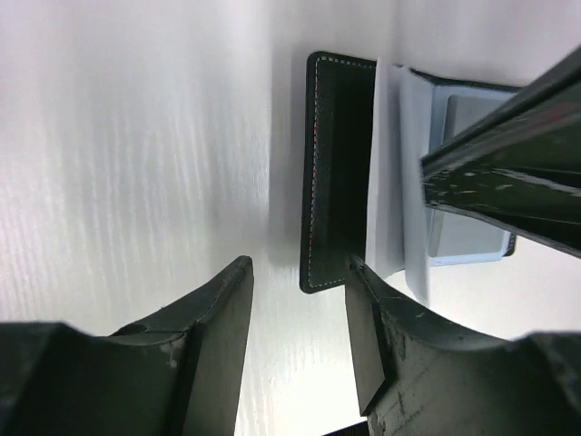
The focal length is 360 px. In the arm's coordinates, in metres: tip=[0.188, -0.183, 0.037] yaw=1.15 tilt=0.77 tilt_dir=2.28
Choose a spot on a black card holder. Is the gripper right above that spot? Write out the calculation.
Black card holder: at (339, 81)
Spot straight below the gripper: (277, 248)
Error right in the picture ≈ 0.024 m
Error up in the picture ≈ 0.076 m
Picture right, in the arm's axes = (cos(yaw), sin(yaw)) = (cos(1.15), sin(1.15)) = (0.408, 0.913)
Picture up, in the arm's axes = (-sin(yaw), cos(yaw)) = (-0.913, 0.408)
Move = error right · picture right + error up · picture up = 0.024 · (0.408, 0.913) + 0.076 · (-0.913, 0.408) = (-0.060, 0.053) m
Goal = tip + move = (0.188, -0.183) + (-0.060, 0.053) = (0.128, -0.130) m
Length of the move = √((-0.060)² + 0.053²) = 0.080 m
Lined up (within 0.02 m)? 0.080 ≥ 0.02, so no
